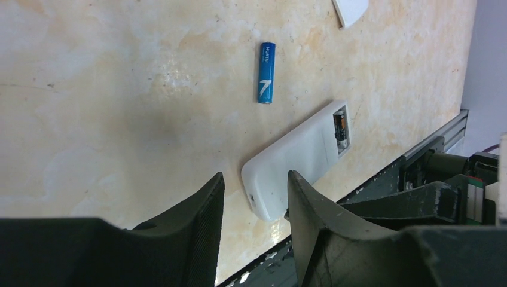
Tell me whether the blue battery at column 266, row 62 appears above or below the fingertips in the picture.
above

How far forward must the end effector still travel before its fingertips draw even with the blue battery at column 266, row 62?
80 millimetres

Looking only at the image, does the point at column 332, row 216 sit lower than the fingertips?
yes

